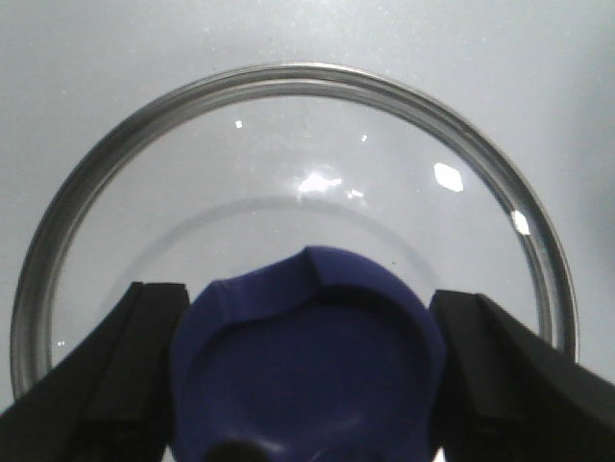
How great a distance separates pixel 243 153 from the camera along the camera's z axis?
217mm

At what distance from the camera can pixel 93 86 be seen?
215 mm

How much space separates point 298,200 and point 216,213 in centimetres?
3.8

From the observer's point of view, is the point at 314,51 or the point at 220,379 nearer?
the point at 220,379

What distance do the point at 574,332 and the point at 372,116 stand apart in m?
0.119

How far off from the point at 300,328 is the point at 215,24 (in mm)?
173

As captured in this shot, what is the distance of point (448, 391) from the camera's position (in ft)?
0.292

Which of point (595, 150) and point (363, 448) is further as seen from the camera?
point (595, 150)

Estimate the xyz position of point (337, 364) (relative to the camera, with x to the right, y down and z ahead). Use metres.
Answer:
(0.006, 0.030, 0.091)

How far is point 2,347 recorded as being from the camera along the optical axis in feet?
0.673

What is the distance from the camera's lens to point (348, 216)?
0.217 m

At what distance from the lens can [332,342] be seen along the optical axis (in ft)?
0.297

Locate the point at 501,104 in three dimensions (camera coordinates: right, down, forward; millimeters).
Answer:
(90, -49, 223)

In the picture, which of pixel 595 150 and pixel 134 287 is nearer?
pixel 134 287

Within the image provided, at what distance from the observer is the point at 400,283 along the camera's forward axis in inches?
3.65

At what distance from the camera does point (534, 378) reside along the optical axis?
8.1cm

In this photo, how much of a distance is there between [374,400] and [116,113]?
0.584 ft

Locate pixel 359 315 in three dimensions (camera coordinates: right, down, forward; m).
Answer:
(0.010, 0.020, 0.090)

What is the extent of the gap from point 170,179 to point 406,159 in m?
0.109

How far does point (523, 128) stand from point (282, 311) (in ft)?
0.588

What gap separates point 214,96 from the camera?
149 millimetres
